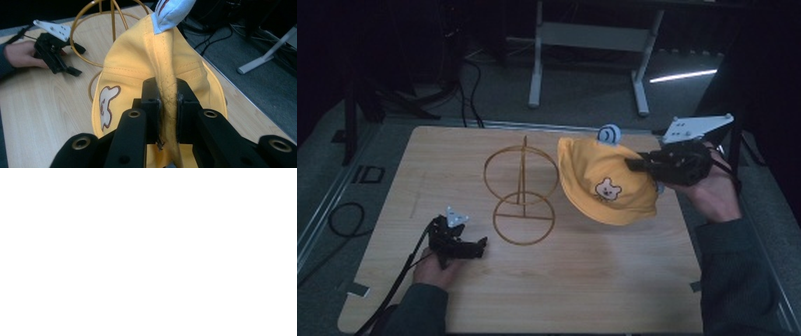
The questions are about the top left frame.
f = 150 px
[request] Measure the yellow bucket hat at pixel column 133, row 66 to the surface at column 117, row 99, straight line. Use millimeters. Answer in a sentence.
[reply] I'd say 32 millimeters.
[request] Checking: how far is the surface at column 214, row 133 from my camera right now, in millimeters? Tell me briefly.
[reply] Looks like 59 millimeters.
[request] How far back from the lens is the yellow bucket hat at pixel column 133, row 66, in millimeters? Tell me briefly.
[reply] Around 130 millimeters.
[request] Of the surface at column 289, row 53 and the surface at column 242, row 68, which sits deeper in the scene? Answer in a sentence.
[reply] The surface at column 289, row 53, it's more distant.
